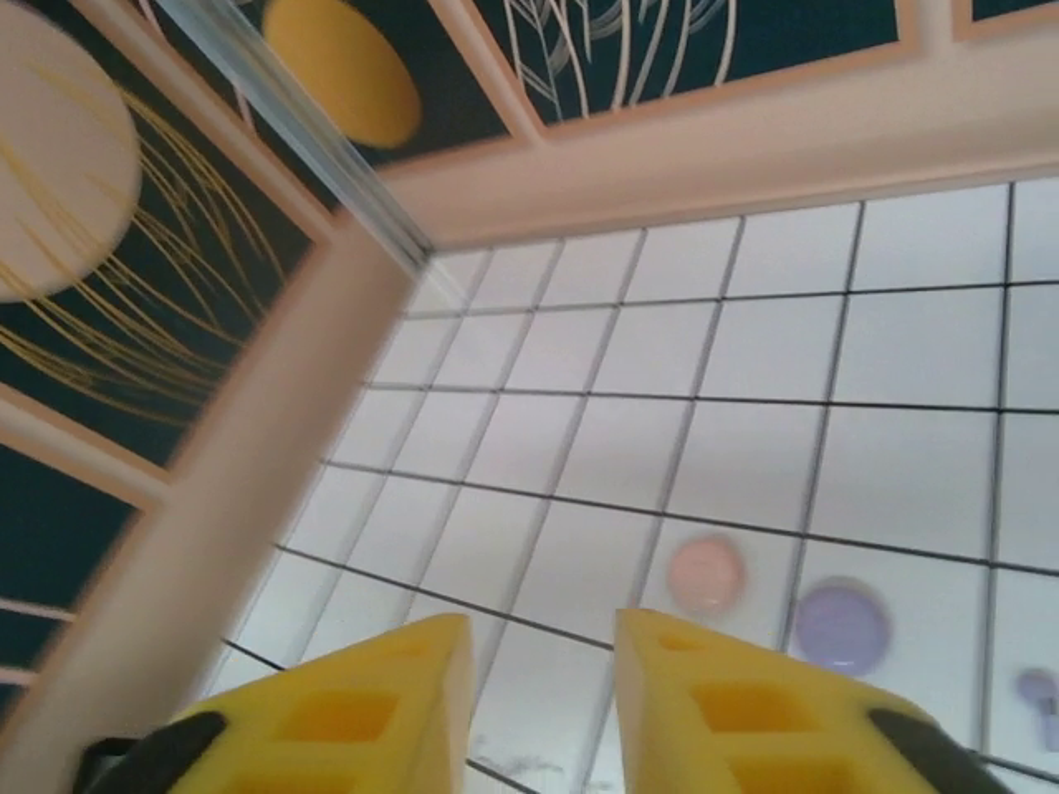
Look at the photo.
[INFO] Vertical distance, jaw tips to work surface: 13.3 inches.
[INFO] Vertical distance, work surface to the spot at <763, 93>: 3.8 inches.
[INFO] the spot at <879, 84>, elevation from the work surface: 3.2 inches.
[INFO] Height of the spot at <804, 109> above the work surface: 2.9 inches.
